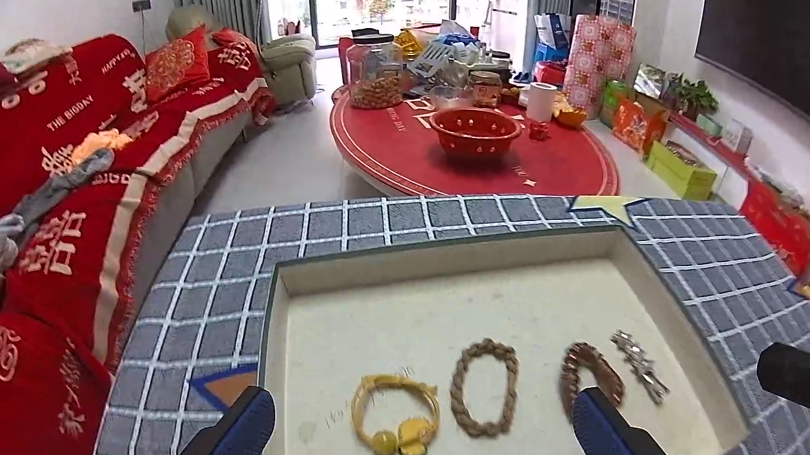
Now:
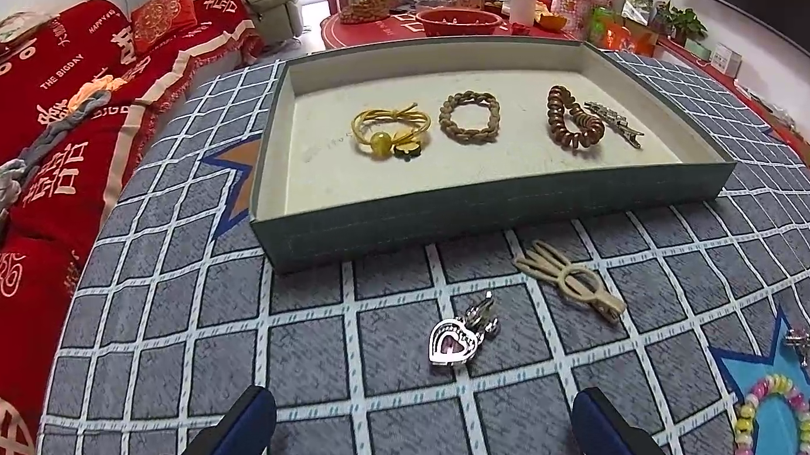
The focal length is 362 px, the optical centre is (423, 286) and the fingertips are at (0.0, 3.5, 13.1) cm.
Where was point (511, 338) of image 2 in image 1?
out of view
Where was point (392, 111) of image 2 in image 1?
[398, 379]
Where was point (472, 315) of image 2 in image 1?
out of view
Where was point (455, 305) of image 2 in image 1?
out of view
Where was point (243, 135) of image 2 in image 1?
[233, 358]
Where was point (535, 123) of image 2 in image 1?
[553, 388]
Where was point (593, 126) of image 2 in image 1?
[615, 391]
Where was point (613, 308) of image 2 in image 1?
out of view
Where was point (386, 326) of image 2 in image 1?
out of view
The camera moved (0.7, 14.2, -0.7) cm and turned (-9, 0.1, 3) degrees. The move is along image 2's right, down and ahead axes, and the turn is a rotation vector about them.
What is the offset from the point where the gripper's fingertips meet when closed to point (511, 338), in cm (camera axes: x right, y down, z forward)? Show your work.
Same point in image 1: out of view, so can't triangulate
Depth by eye ≈ 14.1 cm
Right of the camera = (x - centre x) * depth / focal length = (511 - 423) * 14.1 / 362 = 3.4 cm
Down from the camera = (y - centre y) * depth / focal length = (338 - 286) * 14.1 / 362 = 2.0 cm
Offset = (right, down, depth) - fingertips = (3.4, 2.0, 14.1) - (0.0, 3.5, 13.1) = (3.4, -1.5, 1.0) cm
Between the fingers? maybe
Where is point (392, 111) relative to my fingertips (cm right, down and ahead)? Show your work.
Same point in image 1: (398, 379)
Lens distortion: too large to triangulate
Depth by eye ≈ 22.6 cm
Right of the camera ≈ -2.2 cm
Down from the camera ≈ -11.9 cm
Offset = (right, down, depth) - fingertips = (-2.2, -11.9, 22.6) - (0.0, 3.5, 13.1) = (-2.2, -15.4, 9.5) cm
Between the fingers? no
